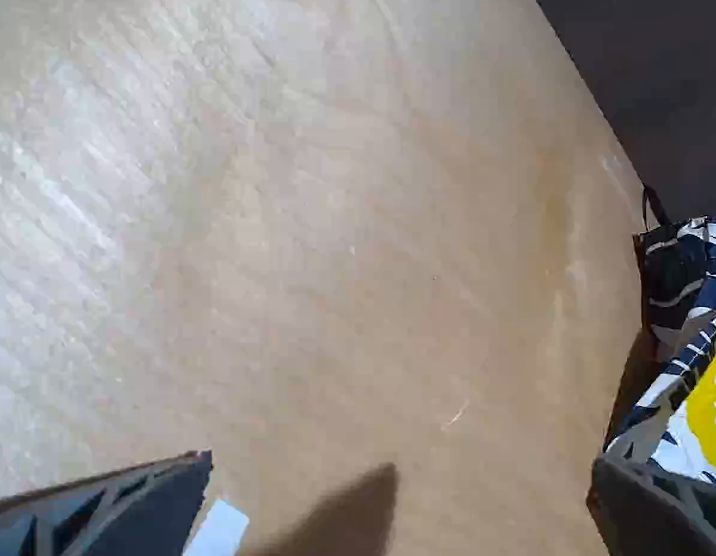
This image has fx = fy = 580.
How far is the spot at 486,15 from the spot at 14,124?
A. 13.7 centimetres B. 24.1 centimetres
-> B.
Seen from the camera, which is farther off, the spot at 215,216 or the spot at 577,295?
A. the spot at 215,216 B. the spot at 577,295
-> B.
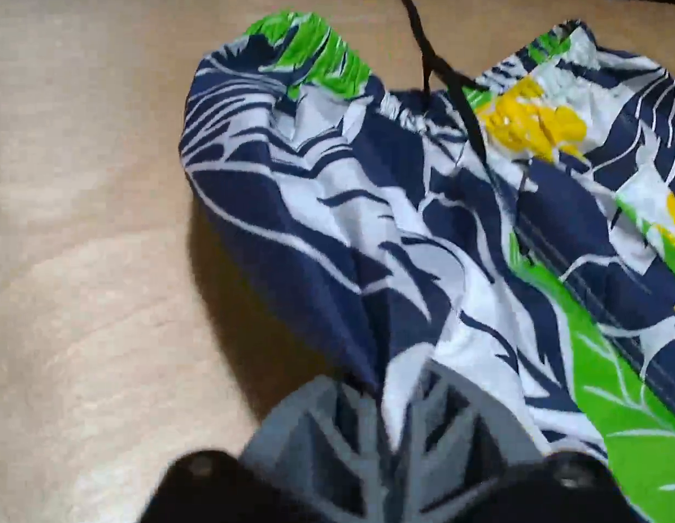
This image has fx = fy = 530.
How far is the spot at 233,333 from the spot at 218,411?
A. 3.1 centimetres B. 1.6 centimetres C. 0.4 centimetres D. 0.8 centimetres
-> A.
Seen from the camera, which is farther off, the spot at 294,506 or the spot at 306,462?
A. the spot at 306,462 B. the spot at 294,506
-> A.
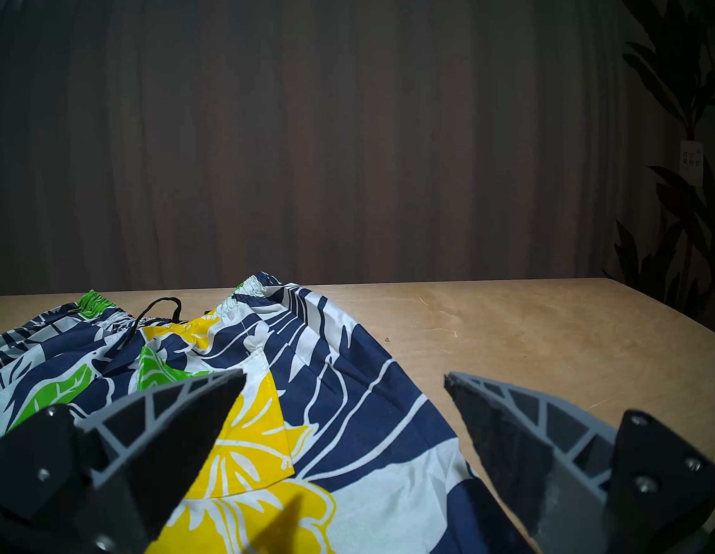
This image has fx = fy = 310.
How far is the spot at 225,70 from the spot at 611,129?
A. 124.2 centimetres B. 69.5 centimetres C. 21.8 centimetres D. 38.9 centimetres
-> A.
Seen from the camera, which is farther off, the spot at 225,70 or the spot at 311,309?
A. the spot at 225,70 B. the spot at 311,309
-> A.
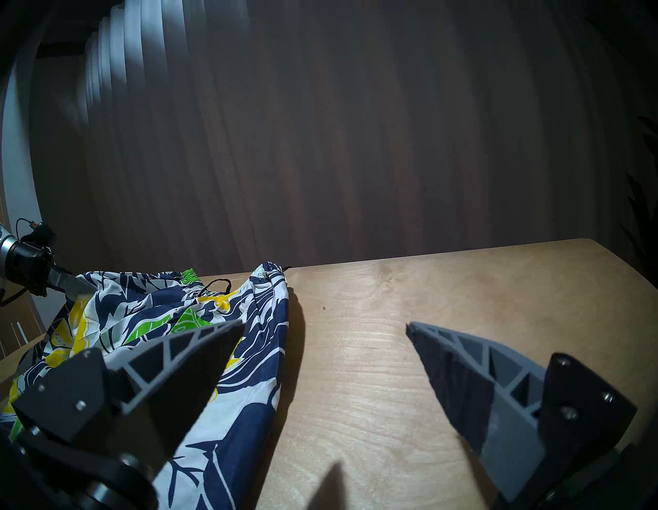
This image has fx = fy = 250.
How far is the spot at 477,452 from the spot at 322,294?
A. 60.1 centimetres B. 32.9 centimetres
-> B.
Seen from the camera, which is farther off, the spot at 168,92 or the spot at 461,154?
A. the spot at 461,154 B. the spot at 168,92
-> B.
